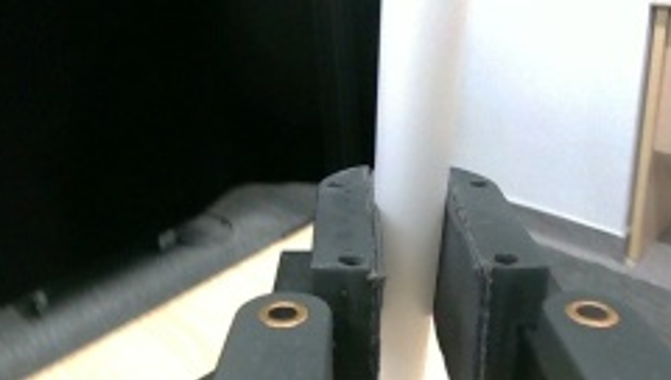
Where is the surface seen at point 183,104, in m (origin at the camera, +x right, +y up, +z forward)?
(-0.405, 0.228, 1.628)

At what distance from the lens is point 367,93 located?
67.22 inches

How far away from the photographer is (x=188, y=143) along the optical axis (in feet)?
5.51

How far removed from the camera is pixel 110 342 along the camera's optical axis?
573 millimetres

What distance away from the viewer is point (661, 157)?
1.53 m

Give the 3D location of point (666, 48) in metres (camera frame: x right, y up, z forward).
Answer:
(0.754, 0.321, 1.351)

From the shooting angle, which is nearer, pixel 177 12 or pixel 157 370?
pixel 157 370

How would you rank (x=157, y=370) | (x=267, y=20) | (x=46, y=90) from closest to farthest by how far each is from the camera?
1. (x=157, y=370)
2. (x=46, y=90)
3. (x=267, y=20)

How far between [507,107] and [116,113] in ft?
3.44

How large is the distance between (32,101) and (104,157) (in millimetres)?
228

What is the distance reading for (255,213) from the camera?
6.268ft

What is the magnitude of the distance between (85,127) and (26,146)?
0.14 m

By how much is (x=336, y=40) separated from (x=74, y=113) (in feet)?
2.22

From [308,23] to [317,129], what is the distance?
0.34 meters

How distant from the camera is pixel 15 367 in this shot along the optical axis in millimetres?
1380

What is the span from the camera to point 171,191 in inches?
67.01

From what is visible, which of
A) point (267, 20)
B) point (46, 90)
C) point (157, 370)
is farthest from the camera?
point (267, 20)

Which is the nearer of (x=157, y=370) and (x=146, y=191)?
(x=157, y=370)

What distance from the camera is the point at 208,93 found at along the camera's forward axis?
1.67 meters

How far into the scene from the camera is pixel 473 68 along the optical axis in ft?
5.72

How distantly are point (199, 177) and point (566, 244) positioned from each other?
105.8 centimetres

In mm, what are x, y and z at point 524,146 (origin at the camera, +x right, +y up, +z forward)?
(539, 124, 1718)
